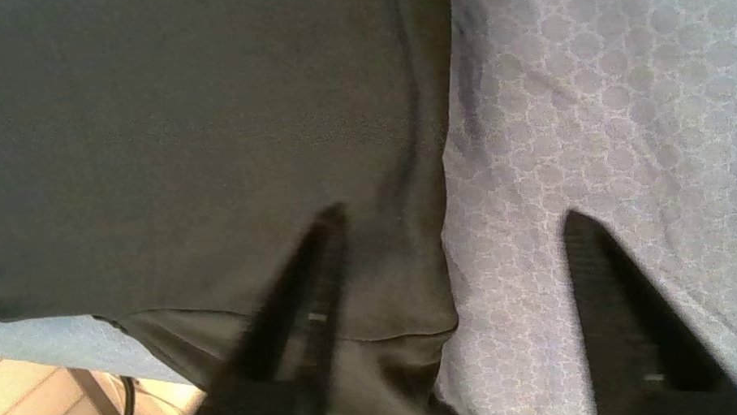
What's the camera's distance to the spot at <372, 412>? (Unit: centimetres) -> 19.8 cm.
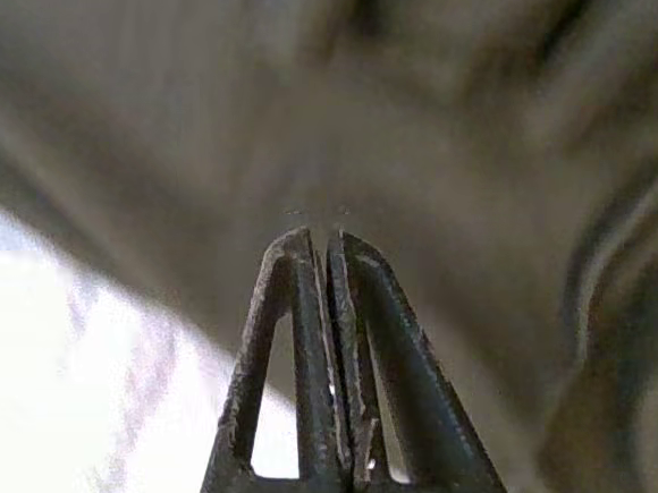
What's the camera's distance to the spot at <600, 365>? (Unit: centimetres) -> 15.6 cm.
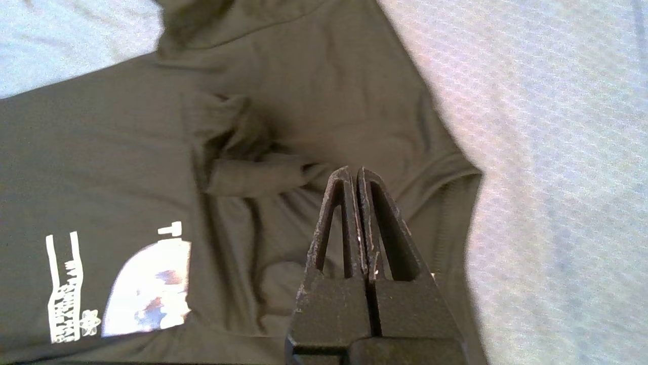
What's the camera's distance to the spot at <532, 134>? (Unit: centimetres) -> 23.4 cm.
